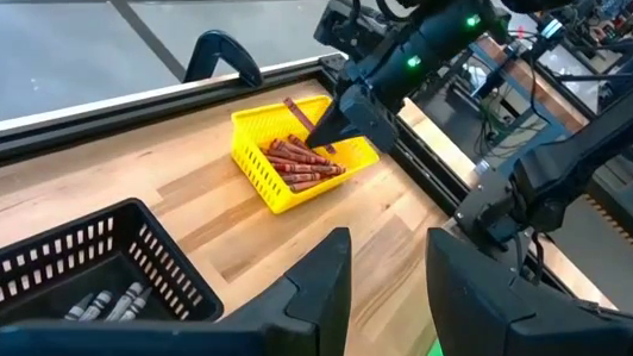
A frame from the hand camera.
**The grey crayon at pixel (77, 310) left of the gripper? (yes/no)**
Yes

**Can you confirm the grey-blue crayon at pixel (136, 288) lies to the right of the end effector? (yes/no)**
No

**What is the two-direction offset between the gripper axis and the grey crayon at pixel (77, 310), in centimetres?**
Left: 20.7 centimetres and down: 12.2 centimetres

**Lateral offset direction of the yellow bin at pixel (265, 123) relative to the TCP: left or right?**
Left

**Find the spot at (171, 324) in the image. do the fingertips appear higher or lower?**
Higher

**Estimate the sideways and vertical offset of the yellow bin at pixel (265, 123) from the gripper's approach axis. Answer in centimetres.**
Left: 11.6 centimetres and down: 3.3 centimetres

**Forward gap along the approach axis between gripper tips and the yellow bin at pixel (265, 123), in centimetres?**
34.1 centimetres

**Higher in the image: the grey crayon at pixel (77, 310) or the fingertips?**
The fingertips

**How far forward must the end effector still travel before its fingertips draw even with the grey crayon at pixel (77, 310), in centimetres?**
12.4 centimetres

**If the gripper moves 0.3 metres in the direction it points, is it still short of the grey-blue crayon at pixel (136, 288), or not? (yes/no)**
No

